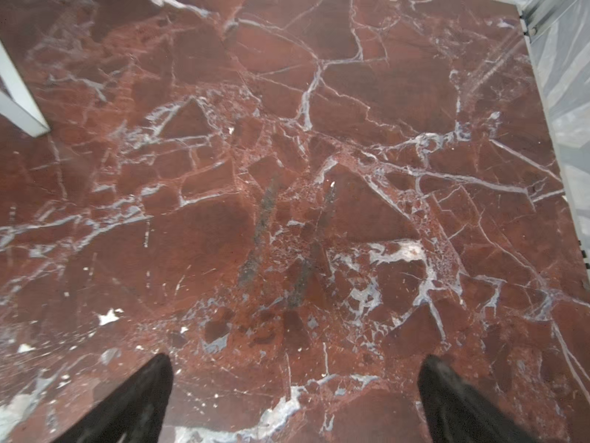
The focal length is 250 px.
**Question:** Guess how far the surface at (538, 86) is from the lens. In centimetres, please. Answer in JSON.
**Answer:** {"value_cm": 30.4}

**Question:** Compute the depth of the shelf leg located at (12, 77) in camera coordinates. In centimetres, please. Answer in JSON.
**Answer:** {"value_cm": 21.0}

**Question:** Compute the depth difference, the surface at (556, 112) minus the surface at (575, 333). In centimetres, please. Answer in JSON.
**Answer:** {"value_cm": 9.8}

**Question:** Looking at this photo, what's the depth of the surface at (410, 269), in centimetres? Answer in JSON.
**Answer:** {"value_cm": 21.3}

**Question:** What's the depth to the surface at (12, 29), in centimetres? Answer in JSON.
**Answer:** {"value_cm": 22.4}

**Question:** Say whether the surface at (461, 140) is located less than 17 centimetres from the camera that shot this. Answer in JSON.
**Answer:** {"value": false}

